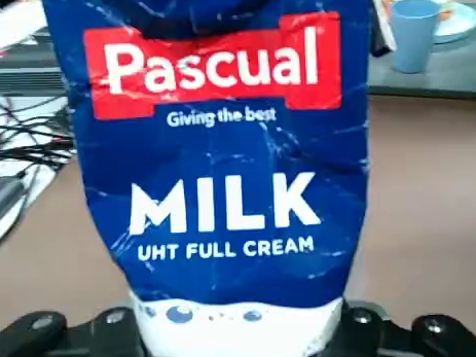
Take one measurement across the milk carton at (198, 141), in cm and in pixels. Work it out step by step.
Actual span: about 5.9 cm
Edge pixels: (76, 141), (367, 141)
Span in pixels = 367 - 76 = 291 px
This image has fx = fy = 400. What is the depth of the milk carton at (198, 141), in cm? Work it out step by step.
Distance = focal length * actual span / span in pixels = 400 * 5.9 / 291 = 8.1 cm
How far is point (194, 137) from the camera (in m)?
0.08
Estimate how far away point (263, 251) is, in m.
0.09
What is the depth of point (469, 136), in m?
0.55
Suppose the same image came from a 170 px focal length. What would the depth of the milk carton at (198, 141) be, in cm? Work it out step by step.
Distance = focal length * actual span / span in pixels = 170 * 5.9 / 291 = 3.4 cm
